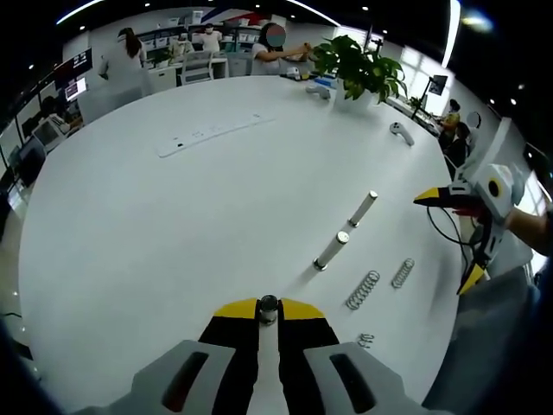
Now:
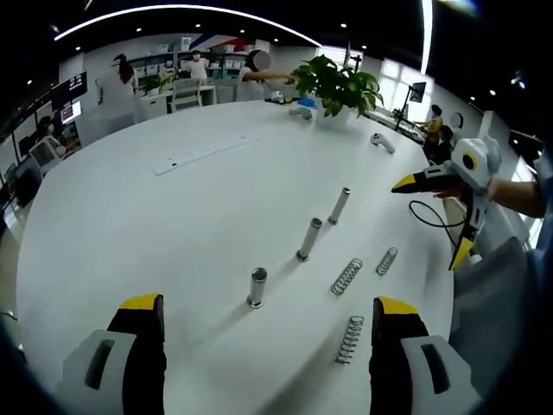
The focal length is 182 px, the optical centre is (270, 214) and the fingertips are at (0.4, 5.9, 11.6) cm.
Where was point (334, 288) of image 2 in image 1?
[350, 302]
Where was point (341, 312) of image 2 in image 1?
[353, 329]
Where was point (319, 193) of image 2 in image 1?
[337, 187]
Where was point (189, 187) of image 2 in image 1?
[195, 172]
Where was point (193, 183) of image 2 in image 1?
[199, 168]
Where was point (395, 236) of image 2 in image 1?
[411, 244]
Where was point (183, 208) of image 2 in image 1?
[188, 198]
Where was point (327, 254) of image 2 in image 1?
[344, 264]
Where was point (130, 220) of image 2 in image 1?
[132, 209]
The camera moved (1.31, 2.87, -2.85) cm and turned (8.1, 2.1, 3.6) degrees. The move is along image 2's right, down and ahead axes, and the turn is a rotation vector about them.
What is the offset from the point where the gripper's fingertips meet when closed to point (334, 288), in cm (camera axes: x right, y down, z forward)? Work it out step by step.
Same point in image 1: (350, 302)
Lens distortion: too large to triangulate
Depth ≈ 17.8 cm
Right of the camera ≈ 6.9 cm
Down from the camera ≈ 8.1 cm
Offset = (right, down, depth) − fingertips = (6.9, 8.1, 17.8) − (0.4, 5.9, 11.6) = (6.5, 2.2, 6.2) cm
Between the fingers? no
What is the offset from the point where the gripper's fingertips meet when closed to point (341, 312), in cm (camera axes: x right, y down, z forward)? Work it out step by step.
Same point in image 1: (353, 329)
Lens distortion: too large to triangulate
Depth ≈ 16.1 cm
Right of the camera ≈ 7.4 cm
Down from the camera ≈ 10.3 cm
Offset = (right, down, depth) − fingertips = (7.4, 10.3, 16.1) − (0.4, 5.9, 11.6) = (7.0, 4.4, 4.5) cm
Between the fingers? no
